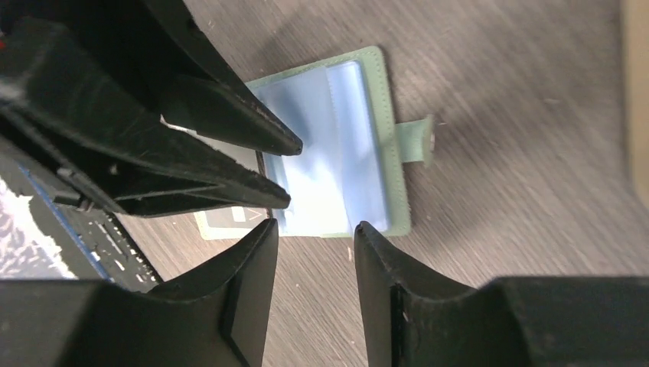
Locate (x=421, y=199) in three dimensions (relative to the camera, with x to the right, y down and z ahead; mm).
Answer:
(57, 7, 187)

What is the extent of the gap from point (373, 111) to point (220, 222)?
0.129 m

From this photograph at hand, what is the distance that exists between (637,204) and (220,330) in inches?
7.30

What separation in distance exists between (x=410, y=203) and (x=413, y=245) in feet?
0.085

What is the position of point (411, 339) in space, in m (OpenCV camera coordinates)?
(0.016, 0.026, 0.057)

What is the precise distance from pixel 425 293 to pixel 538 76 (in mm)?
133

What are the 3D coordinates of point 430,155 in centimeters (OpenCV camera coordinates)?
(5.9, -1.7, 17.8)

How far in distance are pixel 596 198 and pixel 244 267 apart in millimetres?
165

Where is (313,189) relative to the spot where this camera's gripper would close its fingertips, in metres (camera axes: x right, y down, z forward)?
(-0.001, -0.017, 0.050)

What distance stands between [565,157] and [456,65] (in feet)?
0.221

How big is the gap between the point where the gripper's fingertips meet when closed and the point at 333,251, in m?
0.075

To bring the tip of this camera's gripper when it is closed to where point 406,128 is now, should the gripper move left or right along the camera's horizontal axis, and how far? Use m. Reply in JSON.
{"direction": "right", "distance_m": 0.050}

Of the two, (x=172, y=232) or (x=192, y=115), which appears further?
(x=172, y=232)

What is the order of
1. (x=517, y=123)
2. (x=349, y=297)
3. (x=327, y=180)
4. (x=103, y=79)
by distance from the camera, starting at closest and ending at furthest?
(x=103, y=79)
(x=517, y=123)
(x=327, y=180)
(x=349, y=297)

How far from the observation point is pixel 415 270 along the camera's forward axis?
0.285ft

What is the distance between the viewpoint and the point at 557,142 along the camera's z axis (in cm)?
15.4

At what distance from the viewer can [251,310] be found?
0.295ft

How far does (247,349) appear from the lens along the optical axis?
86 millimetres

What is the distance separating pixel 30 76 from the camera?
0.078m

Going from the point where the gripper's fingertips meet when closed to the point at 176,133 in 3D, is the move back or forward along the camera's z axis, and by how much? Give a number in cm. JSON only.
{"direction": "back", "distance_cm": 2.6}

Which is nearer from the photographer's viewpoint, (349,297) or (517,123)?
(517,123)

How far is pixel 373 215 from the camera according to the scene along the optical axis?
0.190m

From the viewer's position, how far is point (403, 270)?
8.8 centimetres

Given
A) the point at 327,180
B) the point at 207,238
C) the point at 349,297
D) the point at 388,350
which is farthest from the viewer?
the point at 207,238

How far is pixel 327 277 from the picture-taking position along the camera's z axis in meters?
0.228

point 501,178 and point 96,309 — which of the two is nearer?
point 96,309

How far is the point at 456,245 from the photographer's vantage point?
18.7 cm
